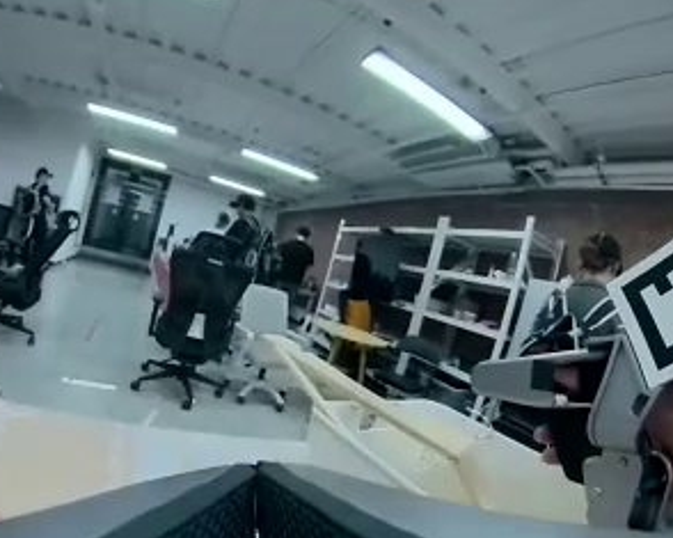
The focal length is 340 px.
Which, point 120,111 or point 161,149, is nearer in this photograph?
point 120,111

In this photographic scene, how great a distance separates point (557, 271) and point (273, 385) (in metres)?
2.78

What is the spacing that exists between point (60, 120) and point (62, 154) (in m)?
0.53

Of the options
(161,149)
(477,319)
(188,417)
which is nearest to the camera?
(188,417)

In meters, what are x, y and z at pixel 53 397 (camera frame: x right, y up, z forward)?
(-1.574, -0.733, 1.474)

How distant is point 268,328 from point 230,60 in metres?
2.68

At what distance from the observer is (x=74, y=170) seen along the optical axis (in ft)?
13.45

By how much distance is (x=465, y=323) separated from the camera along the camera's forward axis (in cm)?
322.4

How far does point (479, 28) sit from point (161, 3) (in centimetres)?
242.5

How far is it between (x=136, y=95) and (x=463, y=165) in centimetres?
427.0

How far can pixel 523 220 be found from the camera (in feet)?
11.86

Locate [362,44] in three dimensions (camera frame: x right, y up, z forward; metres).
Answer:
(0.273, 1.792, 2.593)

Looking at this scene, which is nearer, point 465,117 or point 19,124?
point 465,117

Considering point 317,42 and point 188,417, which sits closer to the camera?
point 188,417

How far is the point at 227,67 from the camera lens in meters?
3.25

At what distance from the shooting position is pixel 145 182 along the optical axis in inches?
181.86

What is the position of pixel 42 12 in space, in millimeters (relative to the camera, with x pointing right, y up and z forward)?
(-2672, 2624, 2193)

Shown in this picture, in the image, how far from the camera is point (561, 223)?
325.1 centimetres

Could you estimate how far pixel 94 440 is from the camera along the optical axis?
33.8 cm

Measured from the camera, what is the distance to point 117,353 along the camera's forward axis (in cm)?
242.7

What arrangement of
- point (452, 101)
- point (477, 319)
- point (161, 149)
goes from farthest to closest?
point (161, 149) > point (477, 319) > point (452, 101)

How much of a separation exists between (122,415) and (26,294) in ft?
3.89

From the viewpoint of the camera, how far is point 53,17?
7.460ft
